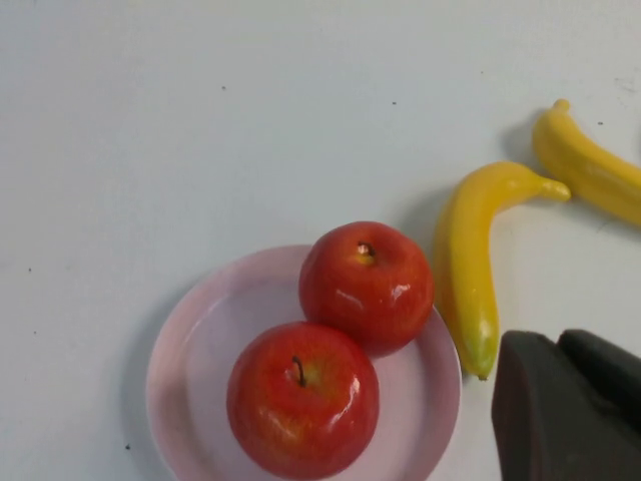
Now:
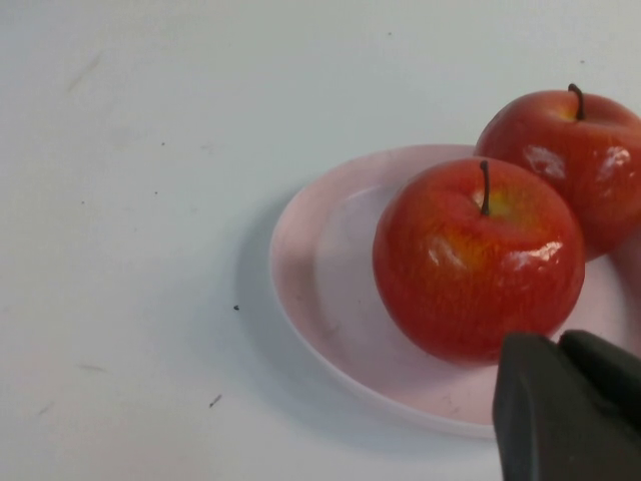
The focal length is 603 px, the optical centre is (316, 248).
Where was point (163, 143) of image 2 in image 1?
[29, 266]
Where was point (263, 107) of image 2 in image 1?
[117, 204]
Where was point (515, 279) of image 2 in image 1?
[326, 443]
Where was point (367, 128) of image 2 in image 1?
[215, 216]
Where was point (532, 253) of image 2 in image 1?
[336, 416]
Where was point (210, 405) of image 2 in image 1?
out of view
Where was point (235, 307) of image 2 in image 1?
[127, 446]
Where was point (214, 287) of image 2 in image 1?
[105, 426]
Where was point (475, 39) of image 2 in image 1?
[302, 85]
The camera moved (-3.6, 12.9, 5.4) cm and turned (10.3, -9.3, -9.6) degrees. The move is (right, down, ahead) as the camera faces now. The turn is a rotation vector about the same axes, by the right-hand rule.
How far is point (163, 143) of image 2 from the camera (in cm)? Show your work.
Same point in image 1: (29, 266)
Lens distortion: small
Corrected for the turn = (29, 266) rotated by (-10.3, 9.3, 9.6) degrees = (130, 333)
Disparity in y = 333 - 143 = 190 px
Pixels from centre = 333 - 248 = 85 px
Depth = (focal length · move down - pixels from centre · move ahead) / disparity = (603 · 12.9 - 85 · 5.4) / 190 = (7778.7 - 459) / 190 = 7319.7 / 190 = 38.5 cm
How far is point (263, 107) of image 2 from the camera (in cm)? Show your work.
Same point in image 1: (117, 204)
Lens distortion: small
Corrected for the turn = (117, 204) rotated by (-10.3, 9.3, 9.6) degrees = (222, 289)
Disparity in y = 289 - 107 = 182 px
Pixels from centre = 289 - 248 = 41 px
Depth = (focal length · move down - pixels from centre · move ahead) / disparity = (603 · 12.9 - 41 · 5.4) / 182 = (7778.7 - 221.4) / 182 = 7557.3 / 182 = 41.5 cm
